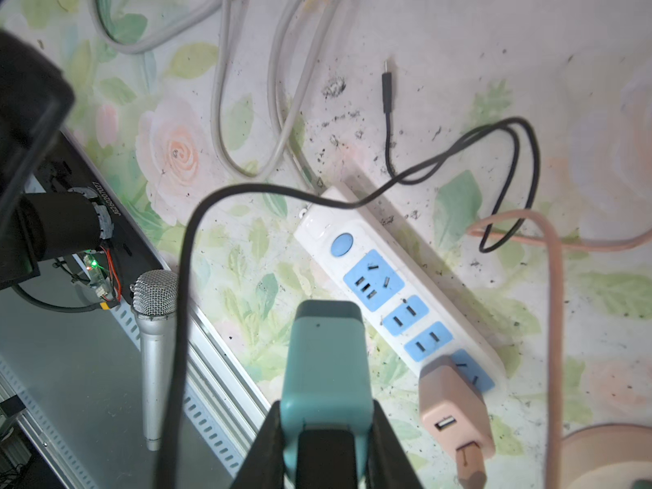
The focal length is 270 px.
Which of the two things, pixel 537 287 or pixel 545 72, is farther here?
pixel 537 287

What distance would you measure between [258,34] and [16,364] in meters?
0.65

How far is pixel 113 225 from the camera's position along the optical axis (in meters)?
0.31

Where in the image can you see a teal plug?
[325,351]

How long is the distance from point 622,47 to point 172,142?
0.33 meters

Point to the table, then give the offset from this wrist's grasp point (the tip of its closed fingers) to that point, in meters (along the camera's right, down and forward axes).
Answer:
(640, 106), offset (0.179, -0.128, 0.068)

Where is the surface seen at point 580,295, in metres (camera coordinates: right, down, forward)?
(0.173, 0.032, 0.184)

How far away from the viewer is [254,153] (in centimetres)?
24.3

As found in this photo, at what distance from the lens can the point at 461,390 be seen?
167 millimetres

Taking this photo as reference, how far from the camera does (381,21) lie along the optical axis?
19.3cm

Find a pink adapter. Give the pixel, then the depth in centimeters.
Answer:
[450,402], 15.3 centimeters

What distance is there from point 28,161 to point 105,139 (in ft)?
0.98

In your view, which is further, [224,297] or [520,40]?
[224,297]

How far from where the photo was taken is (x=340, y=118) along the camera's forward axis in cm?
21.4

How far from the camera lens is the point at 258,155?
0.795 ft

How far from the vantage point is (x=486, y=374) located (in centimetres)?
18.7

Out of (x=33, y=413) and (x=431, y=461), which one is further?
(x=33, y=413)

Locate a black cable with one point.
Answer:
(516, 150)

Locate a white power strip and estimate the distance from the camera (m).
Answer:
(314,228), 0.207 m

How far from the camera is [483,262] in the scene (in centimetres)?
20.1

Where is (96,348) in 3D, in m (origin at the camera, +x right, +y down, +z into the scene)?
(-0.325, 0.138, 0.381)

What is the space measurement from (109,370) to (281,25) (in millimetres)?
458
